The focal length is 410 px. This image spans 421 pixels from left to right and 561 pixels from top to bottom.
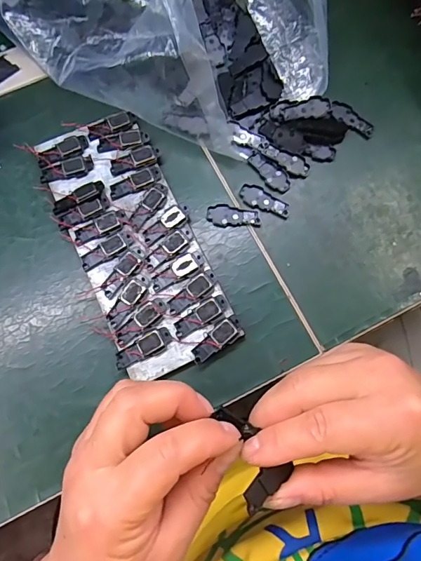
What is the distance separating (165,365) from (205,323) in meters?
0.038

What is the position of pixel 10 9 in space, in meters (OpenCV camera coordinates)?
(-0.146, -0.197, 0.298)

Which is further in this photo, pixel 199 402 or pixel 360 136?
pixel 360 136

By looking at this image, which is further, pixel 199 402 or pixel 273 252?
pixel 273 252

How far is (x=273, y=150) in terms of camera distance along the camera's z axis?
309 mm

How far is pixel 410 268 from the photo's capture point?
0.290m

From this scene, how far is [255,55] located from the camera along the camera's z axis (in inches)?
13.09

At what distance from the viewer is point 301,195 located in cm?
30.6

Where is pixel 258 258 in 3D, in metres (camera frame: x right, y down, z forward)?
(0.034, -0.016, 0.293)

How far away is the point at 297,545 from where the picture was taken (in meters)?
0.250

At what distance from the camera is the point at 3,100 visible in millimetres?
327

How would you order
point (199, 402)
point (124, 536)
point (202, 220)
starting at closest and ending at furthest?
1. point (124, 536)
2. point (199, 402)
3. point (202, 220)

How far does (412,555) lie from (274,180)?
0.800 ft

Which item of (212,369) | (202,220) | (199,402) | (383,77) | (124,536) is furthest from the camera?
(383,77)

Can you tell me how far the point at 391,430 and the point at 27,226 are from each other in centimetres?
26.7

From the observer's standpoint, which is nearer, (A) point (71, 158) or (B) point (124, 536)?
(B) point (124, 536)

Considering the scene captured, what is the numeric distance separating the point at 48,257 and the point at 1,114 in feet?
0.429

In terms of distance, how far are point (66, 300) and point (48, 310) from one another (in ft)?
0.044

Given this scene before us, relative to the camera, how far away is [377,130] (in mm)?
321

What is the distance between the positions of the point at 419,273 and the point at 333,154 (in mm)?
109

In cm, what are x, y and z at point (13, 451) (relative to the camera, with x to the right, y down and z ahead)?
(-12.3, 10.6, 25.5)

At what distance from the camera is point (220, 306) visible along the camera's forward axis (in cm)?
27.3

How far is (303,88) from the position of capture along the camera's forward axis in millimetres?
320
